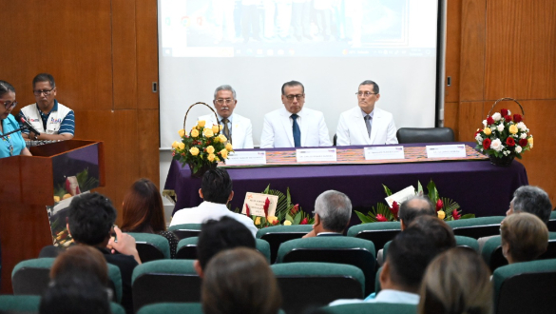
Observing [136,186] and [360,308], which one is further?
[136,186]

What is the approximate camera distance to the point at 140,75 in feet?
18.5

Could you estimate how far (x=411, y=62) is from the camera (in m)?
5.88

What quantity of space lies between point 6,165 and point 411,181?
2.54 meters

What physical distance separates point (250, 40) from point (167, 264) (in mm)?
3904

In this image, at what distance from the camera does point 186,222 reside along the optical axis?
3325 mm

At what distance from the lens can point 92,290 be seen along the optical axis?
1.42 m

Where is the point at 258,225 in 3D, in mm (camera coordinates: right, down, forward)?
(-124, 444, 4079)

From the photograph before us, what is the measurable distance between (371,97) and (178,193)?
2026 millimetres

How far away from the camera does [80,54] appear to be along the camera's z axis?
555 centimetres

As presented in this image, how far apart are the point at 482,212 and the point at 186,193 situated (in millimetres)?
2083

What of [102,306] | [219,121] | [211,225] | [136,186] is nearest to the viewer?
[102,306]

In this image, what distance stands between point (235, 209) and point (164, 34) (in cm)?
216

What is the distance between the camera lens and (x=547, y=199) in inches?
110

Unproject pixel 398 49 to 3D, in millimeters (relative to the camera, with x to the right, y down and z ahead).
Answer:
(1128, -1008, 5833)

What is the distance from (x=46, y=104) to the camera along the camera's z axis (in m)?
5.12

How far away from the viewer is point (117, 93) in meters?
5.64

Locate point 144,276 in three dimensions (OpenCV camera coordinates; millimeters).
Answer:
(-428, 384, 2008)

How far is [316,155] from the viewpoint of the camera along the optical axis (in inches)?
179

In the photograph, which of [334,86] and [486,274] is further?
[334,86]

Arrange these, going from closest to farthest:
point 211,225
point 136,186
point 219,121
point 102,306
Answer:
1. point 102,306
2. point 211,225
3. point 136,186
4. point 219,121

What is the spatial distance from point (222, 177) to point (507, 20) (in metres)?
3.74

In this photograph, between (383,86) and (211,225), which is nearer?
(211,225)
